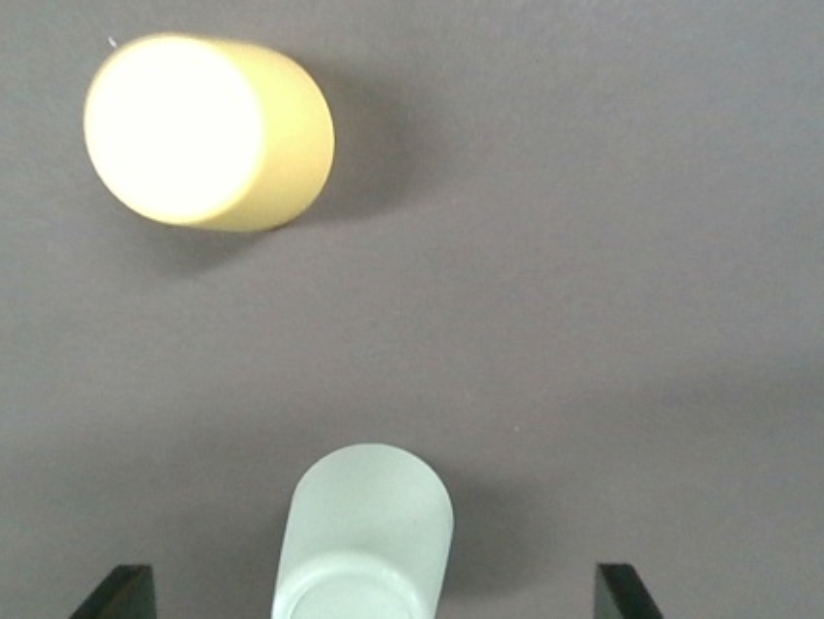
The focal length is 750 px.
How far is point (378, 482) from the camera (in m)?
0.30
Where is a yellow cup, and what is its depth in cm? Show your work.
Location: (202, 132)
Opposite edges: (198, 227), (220, 38)
Apparent span = √((220 - 198)² + (227 - 38)²) = 190 px
True span ≈ 5.9 cm
Depth = focal length × true span / apparent span = 750 × 5.9 / 190 = 23.3 cm
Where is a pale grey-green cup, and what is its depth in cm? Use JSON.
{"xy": [360, 567], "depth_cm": 24.7}
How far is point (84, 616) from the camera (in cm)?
12.8
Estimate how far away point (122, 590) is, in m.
0.14
